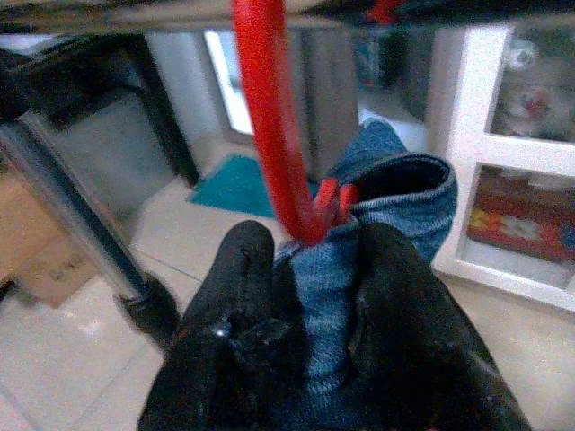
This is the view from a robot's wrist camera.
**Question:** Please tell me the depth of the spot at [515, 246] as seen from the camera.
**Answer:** 824 mm

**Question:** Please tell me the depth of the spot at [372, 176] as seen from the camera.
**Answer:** 107 mm

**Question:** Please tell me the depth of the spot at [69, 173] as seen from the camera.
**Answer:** 167 mm

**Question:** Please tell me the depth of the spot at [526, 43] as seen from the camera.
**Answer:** 569 mm

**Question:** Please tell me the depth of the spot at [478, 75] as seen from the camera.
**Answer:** 601 mm

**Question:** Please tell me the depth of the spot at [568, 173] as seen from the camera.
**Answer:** 610 mm

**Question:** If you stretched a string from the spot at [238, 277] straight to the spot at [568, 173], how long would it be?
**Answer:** 730 mm

